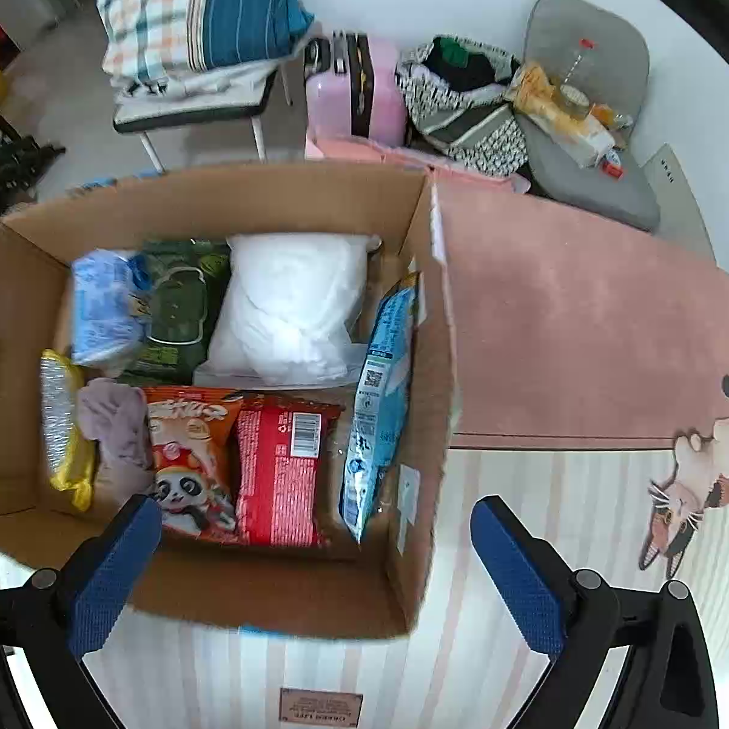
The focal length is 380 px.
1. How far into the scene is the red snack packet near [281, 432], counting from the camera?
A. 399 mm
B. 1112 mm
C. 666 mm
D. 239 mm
D
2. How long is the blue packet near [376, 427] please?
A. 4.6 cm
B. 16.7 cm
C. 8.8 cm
B
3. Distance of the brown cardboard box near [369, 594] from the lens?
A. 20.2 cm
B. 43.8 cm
A
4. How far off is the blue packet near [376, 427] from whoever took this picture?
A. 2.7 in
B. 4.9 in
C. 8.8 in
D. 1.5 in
C
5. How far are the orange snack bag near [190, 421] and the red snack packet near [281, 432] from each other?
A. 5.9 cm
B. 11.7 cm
A
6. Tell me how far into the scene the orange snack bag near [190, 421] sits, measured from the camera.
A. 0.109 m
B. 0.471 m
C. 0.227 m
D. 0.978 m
C
